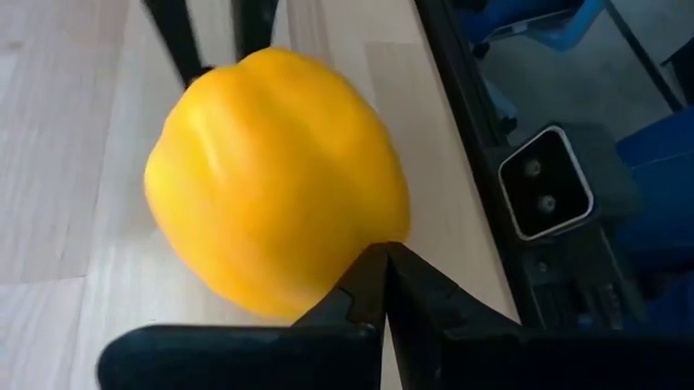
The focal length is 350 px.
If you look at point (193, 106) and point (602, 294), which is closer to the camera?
point (193, 106)

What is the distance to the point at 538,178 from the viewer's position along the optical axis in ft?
0.53

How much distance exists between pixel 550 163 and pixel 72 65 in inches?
9.69

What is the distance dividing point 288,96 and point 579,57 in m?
1.92

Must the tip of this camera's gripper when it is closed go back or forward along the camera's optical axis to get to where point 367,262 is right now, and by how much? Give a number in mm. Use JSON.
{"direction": "back", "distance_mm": 21}

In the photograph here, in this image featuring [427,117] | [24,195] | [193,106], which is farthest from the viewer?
[427,117]

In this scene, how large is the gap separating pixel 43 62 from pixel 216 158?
170 millimetres

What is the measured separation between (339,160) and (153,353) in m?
0.07

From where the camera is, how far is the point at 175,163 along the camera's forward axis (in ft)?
0.31

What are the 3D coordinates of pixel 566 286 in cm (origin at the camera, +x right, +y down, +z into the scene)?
(10.1, 4.1, 16.3)

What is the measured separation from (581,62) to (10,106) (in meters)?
1.93

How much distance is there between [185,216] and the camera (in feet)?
0.31

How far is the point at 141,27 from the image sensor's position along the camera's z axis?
0.20m

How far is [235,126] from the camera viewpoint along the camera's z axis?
0.09 m

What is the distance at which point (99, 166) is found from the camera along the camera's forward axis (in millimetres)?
160

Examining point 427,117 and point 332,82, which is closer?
point 332,82

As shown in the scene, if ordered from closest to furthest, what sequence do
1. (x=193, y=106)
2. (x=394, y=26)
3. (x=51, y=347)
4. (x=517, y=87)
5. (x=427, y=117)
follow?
(x=193, y=106), (x=51, y=347), (x=427, y=117), (x=394, y=26), (x=517, y=87)

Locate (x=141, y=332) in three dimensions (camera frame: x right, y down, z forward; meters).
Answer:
(-0.021, 0.014, 0.035)

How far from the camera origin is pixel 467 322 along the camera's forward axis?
0.198ft

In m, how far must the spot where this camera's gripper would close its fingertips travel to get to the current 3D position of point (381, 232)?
0.01

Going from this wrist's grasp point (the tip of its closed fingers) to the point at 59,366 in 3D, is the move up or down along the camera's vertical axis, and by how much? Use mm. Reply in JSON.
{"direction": "down", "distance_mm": 41}

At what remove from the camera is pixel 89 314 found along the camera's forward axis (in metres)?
0.13

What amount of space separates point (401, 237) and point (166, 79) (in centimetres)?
16.1

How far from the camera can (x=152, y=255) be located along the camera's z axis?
0.480ft

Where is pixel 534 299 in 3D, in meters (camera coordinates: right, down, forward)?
(0.086, 0.047, 0.163)

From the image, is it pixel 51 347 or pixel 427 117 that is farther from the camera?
pixel 427 117

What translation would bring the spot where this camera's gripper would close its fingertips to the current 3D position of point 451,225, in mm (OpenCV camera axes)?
(41, -5, 67)
